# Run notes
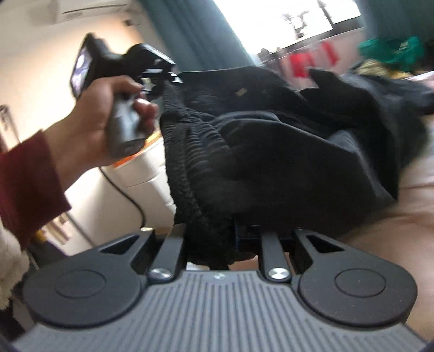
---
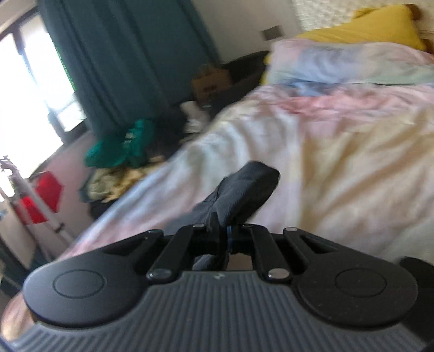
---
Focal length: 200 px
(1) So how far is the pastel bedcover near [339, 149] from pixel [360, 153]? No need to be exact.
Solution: 0.04 m
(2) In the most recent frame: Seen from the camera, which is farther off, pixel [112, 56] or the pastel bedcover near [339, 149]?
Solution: Pixel [112, 56]
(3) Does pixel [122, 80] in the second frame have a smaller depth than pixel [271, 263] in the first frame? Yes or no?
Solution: No
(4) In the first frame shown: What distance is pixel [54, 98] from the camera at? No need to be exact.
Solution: 1.06 m
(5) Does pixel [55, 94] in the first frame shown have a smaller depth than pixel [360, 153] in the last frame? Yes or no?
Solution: No
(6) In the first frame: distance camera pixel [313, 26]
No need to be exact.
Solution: 1.38 m
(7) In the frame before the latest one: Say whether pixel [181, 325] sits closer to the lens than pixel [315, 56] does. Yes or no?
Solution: Yes
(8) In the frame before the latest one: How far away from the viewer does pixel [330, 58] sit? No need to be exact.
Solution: 1.13 m
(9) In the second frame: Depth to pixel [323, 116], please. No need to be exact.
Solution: 0.42 m
